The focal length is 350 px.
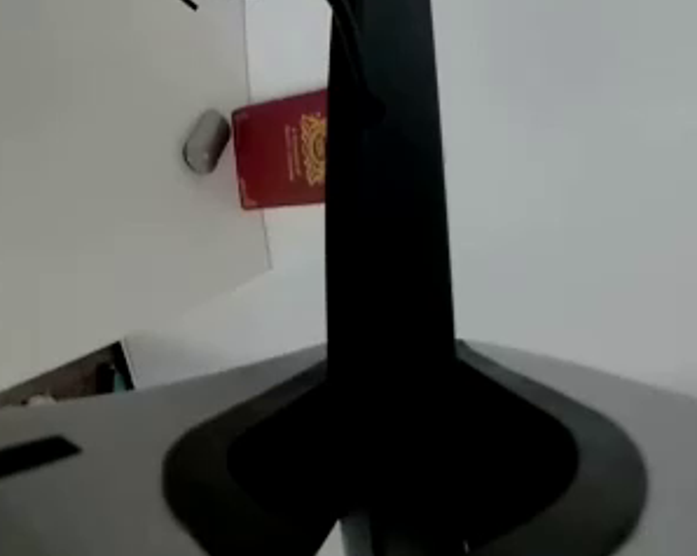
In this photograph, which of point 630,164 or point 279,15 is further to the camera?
point 279,15

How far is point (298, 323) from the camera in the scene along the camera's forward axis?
68.9 centimetres

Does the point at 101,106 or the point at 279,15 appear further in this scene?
the point at 279,15

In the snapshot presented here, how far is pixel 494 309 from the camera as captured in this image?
0.513 m

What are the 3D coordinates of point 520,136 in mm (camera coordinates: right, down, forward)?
(230, -183, 411)

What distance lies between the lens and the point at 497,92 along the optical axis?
0.403 meters

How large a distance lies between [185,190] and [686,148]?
703mm

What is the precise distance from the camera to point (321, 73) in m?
0.508

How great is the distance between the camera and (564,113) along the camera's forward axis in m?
0.372

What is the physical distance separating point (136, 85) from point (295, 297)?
0.431 m

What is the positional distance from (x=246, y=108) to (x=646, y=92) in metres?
0.606

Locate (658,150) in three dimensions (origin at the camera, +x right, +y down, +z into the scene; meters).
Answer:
(0.402, -0.144, 0.332)

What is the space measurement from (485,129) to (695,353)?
18.67 inches

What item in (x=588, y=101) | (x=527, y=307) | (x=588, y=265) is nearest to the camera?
(x=588, y=101)

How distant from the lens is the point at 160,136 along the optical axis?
44.5 cm

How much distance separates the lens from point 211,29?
483 mm

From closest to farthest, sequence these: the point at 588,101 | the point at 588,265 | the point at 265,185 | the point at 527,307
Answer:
the point at 588,101 → the point at 588,265 → the point at 527,307 → the point at 265,185

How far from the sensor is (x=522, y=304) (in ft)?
1.612

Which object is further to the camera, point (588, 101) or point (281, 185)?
point (281, 185)

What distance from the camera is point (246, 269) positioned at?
0.617 meters

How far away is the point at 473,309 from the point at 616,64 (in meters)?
0.411

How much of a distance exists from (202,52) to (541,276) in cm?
62.6

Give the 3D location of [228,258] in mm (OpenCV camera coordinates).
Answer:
(-195, -27, 580)
